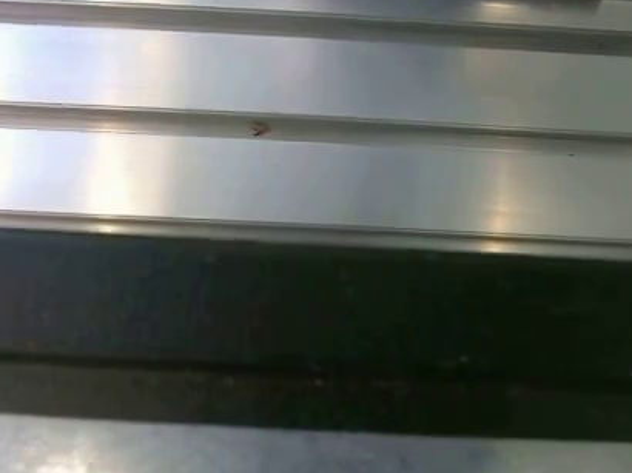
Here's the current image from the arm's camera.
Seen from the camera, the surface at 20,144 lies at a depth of 0.22 metres.
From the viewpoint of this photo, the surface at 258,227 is 0.22 metres away.
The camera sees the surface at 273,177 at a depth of 0.23 metres.
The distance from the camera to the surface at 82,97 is 0.22 metres.
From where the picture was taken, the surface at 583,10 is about 0.24 metres away.
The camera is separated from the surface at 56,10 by 0.23 metres.
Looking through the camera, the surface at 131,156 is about 0.22 metres away.
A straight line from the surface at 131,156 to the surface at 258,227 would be 0.05 metres long.
